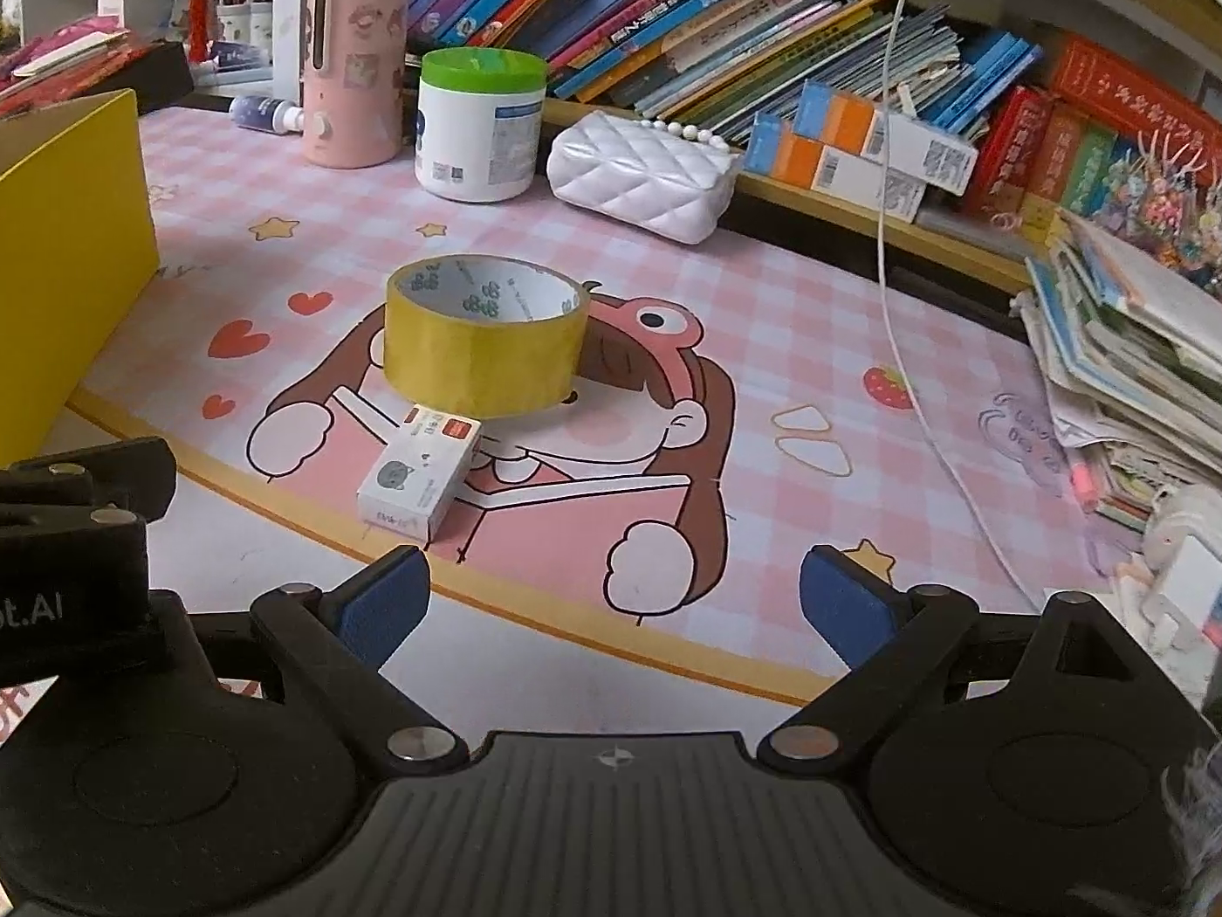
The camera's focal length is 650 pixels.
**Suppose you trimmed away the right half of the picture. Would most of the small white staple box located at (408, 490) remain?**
yes

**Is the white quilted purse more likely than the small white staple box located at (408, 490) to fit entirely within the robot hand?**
no

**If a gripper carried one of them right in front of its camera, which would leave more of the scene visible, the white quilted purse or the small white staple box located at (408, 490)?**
the small white staple box

